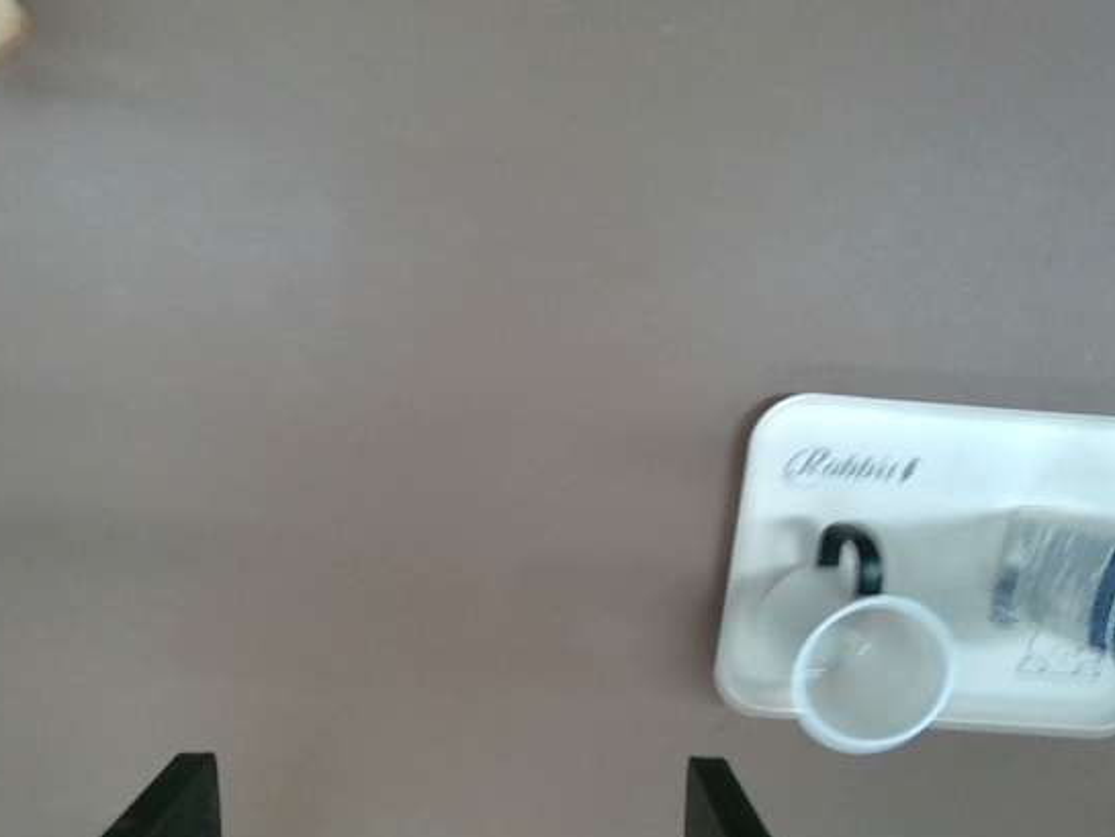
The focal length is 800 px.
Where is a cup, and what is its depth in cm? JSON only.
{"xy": [874, 672], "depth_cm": 52.9}
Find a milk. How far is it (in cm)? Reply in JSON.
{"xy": [1089, 594], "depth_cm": 45.2}
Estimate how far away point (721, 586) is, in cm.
54.1
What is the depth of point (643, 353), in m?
0.507
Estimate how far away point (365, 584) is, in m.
0.537
